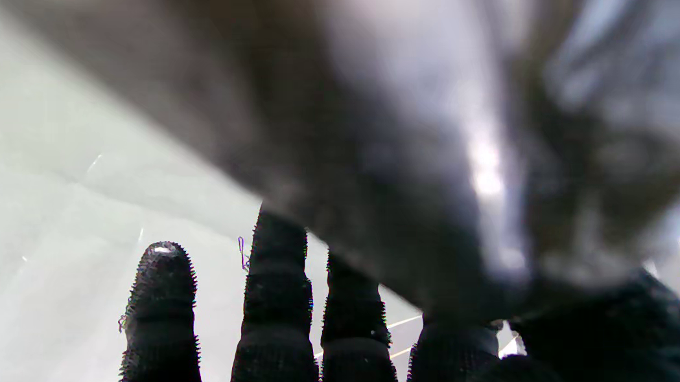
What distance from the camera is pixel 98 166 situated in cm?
34.7

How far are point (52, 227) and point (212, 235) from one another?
14.3 centimetres

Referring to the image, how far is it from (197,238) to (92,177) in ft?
0.379

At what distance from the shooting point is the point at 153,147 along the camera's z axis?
1.221 feet

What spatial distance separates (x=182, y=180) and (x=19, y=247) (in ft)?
0.484

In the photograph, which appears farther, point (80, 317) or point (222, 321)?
point (222, 321)

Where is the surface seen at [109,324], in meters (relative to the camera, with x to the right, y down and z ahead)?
(-0.226, 0.132, 0.350)

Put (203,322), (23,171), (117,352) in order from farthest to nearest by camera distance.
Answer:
1. (203,322)
2. (117,352)
3. (23,171)

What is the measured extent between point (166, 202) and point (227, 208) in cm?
6.3

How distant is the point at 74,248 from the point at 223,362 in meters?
0.197

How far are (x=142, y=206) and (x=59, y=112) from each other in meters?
0.112

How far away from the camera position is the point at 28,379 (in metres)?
0.318

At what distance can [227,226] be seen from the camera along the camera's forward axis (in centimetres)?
40.9

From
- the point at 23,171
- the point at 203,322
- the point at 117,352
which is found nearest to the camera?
the point at 23,171

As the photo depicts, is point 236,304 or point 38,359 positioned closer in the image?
point 38,359

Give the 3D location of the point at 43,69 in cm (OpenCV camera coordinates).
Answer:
(-27.4, -11.2, 32.9)

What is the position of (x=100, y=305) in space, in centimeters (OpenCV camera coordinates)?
(-23.3, 11.1, 34.7)

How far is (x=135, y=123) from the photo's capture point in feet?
1.196

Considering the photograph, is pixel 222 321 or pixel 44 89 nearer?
pixel 44 89

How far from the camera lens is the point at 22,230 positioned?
318mm

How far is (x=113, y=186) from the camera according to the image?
353mm

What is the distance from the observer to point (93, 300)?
0.343m

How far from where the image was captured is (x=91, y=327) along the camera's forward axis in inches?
13.49
